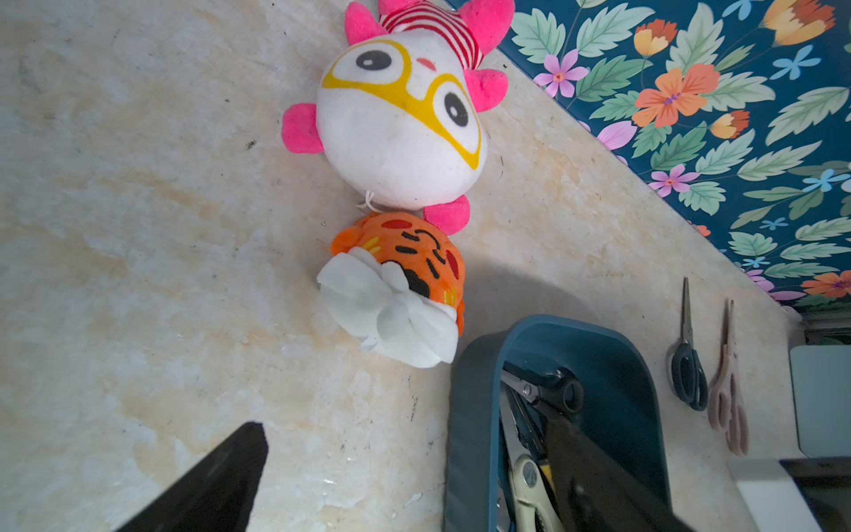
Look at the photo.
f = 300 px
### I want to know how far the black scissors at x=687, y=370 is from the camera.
Maybe 36.7 centimetres.

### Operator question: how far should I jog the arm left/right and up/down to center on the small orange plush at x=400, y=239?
0.7 centimetres to the left and 1.9 centimetres up in the gripper frame.

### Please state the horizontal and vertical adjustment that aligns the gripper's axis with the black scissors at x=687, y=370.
To line the gripper up with the black scissors at x=687, y=370 in its own frame, it should move 34.1 centimetres to the right and 18.3 centimetres down.

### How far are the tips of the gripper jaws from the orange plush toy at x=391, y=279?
Roughly 8.2 centimetres.

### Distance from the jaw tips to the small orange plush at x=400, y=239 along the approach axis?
Estimated 11.0 centimetres.

